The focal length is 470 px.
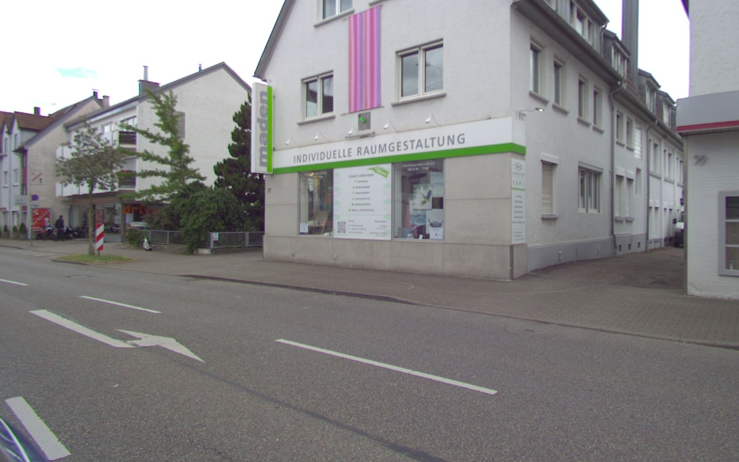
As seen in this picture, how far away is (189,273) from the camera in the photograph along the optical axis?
1466cm

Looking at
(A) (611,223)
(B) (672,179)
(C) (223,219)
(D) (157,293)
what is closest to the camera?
(D) (157,293)

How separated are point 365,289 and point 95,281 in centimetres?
760

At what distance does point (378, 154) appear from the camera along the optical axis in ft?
44.4

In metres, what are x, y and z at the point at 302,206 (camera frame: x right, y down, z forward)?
(-2.30, -0.83, 16.22)

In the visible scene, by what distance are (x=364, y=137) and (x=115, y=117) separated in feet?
89.2

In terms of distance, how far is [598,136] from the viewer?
53.4ft

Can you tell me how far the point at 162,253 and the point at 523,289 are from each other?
17.9 metres

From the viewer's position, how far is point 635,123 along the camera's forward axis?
20498mm

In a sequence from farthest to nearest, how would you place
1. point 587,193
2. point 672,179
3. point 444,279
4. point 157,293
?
1. point 672,179
2. point 587,193
3. point 444,279
4. point 157,293

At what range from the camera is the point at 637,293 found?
8.87 metres

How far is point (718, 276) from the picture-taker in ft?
27.1

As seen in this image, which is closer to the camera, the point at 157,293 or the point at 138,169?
the point at 157,293

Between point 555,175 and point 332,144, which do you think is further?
point 332,144

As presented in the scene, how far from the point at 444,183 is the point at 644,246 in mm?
14450

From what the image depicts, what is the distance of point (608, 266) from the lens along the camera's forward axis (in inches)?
532

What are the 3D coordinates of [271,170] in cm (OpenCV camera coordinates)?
(-352, -212, 1683)

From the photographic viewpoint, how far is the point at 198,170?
27.3m

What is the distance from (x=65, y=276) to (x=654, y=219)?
1023 inches

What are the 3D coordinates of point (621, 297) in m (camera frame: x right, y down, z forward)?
(4.74, 1.22, 8.66)

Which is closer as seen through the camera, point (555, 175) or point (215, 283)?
point (215, 283)

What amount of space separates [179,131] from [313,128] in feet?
68.3

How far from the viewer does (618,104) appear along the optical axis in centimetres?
1827
